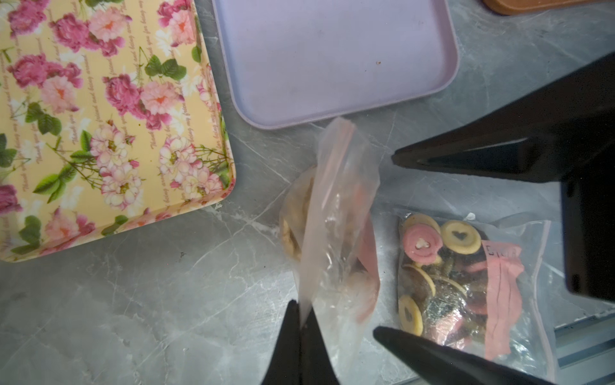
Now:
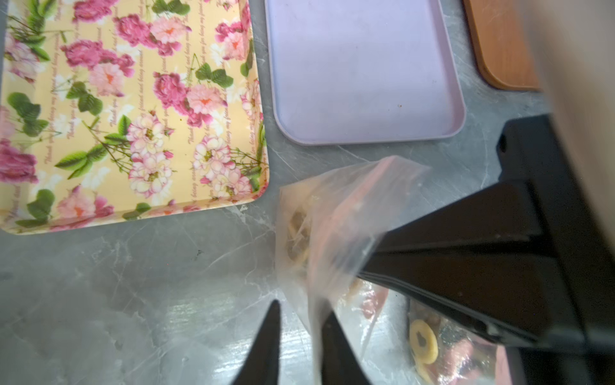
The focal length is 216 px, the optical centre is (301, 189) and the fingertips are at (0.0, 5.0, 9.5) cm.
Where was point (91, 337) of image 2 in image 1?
[102, 338]
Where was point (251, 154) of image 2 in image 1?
[217, 149]
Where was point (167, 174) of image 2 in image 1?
[137, 184]
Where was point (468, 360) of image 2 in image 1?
[454, 333]
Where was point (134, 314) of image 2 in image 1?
[134, 315]
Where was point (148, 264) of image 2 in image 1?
[137, 271]
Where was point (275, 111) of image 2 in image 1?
[234, 98]
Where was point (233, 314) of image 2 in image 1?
[223, 306]
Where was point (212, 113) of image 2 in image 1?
[169, 111]
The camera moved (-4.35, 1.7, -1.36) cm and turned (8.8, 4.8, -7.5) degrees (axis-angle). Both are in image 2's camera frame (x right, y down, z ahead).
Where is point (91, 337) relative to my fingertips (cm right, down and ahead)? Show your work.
Same point in image 1: (102, 338)
Lens distortion: small
Without the rotation = (102, 338) rotated by (-8.8, -4.8, 7.5) degrees = (10, 375)
Parallax in x = 10 − 91 = -81 px
Pixels from centre = 10 − 301 = -291 px
Depth = (focal length × move right − pixels from centre × move ahead) ÷ parallax = (216 × (-4.35) − (-291) × (-1.36)) ÷ (-81) = (-939.6 − 395.76) ÷ (-81) = -1335.36 ÷ (-81) = 16.5 cm
Right of the camera ≈ -16.1 cm
Down from the camera ≈ 10.7 cm
From the fingertips = (right, down, depth) − fingertips = (-16.1, 10.7, 16.5) − (0.0, 5.0, 9.5) = (-16.1, 5.7, 7.0) cm
Would closing now pinch that exact spot? no
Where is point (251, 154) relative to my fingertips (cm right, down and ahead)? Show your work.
Same point in image 1: (217, 149)
Lens distortion: small
Without the rotation = (217, 149) rotated by (-8.8, -4.8, 7.5) degrees = (201, 170)
Parallax in x = 201 − 251 = -50 px
Pixels from centre = 201 − 301 = -100 px
Depth = (focal length × move right − pixels from centre × move ahead) ÷ parallax = (216 × (-4.35) − (-100) × (-1.36)) ÷ (-50) = (-939.6 − 136) ÷ (-50) = -1075.6 ÷ (-50) = 21.5 cm
Right of the camera ≈ -4.9 cm
Down from the camera ≈ -3.2 cm
From the fingertips = (right, down, depth) − fingertips = (-4.9, -3.2, 21.5) − (0.0, 5.0, 9.5) = (-4.9, -8.2, 12.0) cm
Would closing now pinch that exact spot? no
